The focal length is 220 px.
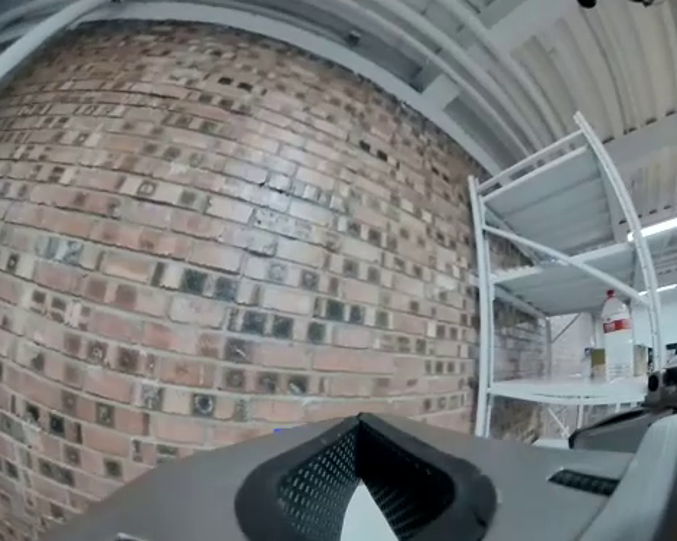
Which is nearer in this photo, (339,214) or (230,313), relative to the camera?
(230,313)

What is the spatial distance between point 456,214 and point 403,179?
323 millimetres

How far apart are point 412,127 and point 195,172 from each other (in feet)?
3.171

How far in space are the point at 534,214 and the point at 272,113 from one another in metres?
1.292

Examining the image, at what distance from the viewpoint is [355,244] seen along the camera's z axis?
0.623 m

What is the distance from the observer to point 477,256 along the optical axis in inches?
35.51

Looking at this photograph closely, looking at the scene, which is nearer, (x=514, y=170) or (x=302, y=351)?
(x=302, y=351)

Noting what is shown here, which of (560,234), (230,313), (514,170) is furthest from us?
(560,234)

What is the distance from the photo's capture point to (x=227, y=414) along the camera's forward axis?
371mm

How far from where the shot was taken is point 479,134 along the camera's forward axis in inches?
58.98

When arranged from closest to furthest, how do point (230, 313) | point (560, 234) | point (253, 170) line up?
point (230, 313) < point (253, 170) < point (560, 234)

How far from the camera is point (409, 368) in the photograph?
582 mm

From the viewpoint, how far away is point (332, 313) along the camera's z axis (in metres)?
0.535

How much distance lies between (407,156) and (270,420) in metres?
1.035

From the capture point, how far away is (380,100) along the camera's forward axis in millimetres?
920

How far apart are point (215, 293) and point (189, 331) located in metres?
0.094

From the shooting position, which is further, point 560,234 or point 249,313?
point 560,234

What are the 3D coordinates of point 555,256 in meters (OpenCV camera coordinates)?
(0.721, -0.073, 0.536)

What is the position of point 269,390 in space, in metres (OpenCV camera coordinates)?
(-0.155, 0.254, 0.421)

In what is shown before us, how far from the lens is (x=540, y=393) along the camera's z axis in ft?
1.510

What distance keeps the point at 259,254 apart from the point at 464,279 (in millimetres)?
765

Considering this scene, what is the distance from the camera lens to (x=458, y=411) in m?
0.615

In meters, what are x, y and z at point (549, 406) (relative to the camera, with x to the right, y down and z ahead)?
(1.381, 0.863, 0.878)
